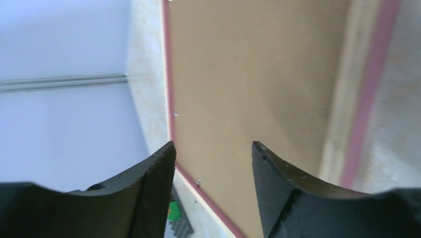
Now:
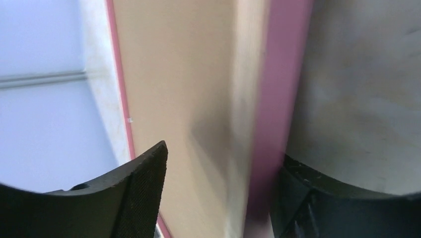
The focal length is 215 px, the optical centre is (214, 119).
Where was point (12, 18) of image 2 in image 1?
[73, 25]
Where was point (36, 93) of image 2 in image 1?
[83, 93]
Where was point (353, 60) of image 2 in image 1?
out of view
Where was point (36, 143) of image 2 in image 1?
[80, 137]
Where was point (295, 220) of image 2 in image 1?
on the gripper
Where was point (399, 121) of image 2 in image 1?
out of view
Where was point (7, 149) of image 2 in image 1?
[56, 141]
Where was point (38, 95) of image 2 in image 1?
[84, 94]
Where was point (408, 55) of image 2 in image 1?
out of view
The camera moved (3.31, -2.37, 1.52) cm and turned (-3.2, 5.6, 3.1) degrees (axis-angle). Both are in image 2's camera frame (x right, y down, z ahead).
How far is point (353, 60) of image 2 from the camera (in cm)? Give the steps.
In image 1: out of view, so can't triangulate
Depth by eye ≈ 9.7 cm
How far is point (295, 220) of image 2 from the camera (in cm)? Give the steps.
In image 1: it moves with the camera, so can't triangulate
Depth by eye ≈ 8.4 cm
